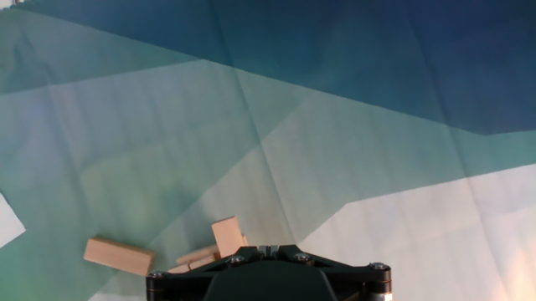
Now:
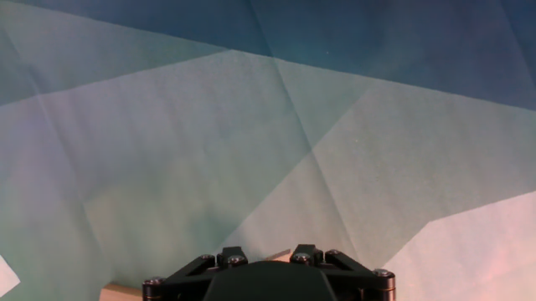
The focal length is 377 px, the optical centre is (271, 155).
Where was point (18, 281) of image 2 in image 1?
[25, 229]
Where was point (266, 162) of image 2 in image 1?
[224, 150]
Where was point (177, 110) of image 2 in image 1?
[157, 104]
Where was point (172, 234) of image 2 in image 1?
[146, 201]
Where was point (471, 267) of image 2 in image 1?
[378, 241]
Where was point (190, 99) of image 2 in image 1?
[167, 96]
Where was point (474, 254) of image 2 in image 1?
[381, 231]
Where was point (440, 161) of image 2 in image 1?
[359, 157]
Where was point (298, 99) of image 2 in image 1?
[252, 102]
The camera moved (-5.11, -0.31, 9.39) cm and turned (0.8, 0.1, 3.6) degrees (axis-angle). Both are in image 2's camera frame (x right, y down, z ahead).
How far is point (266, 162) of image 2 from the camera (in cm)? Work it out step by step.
Same point in image 1: (224, 150)
Lens distortion: small
Corrected for the turn = (224, 150) rotated by (-0.8, -0.1, -3.6) degrees = (223, 158)
Shift in x = 223 − 266 = -43 px
Pixels from centre = 223 − 271 = -48 px
Depth = (focal length × move right − pixels from centre × move ahead) / shift = (377 × (-5.11) − (-48) × 9.39) / (-43) = (-1926.47 − (-450.72)) / (-43) = -1475.75 / (-43) = 34.3 cm
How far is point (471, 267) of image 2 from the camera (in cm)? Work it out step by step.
Same point in image 1: (378, 241)
Lens distortion: small
Corrected for the turn = (378, 241) rotated by (-0.8, -0.1, -3.6) degrees = (383, 240)
Shift in x = 383 − 471 = -88 px
Pixels from centre = 383 − 271 = 112 px
Depth = (focal length × move right − pixels from centre × move ahead) / shift = (377 × (-5.11) − 112 × 9.39) / (-88) = (-1926.47 − 1051.68) / (-88) = -2978.15 / (-88) = 33.8 cm
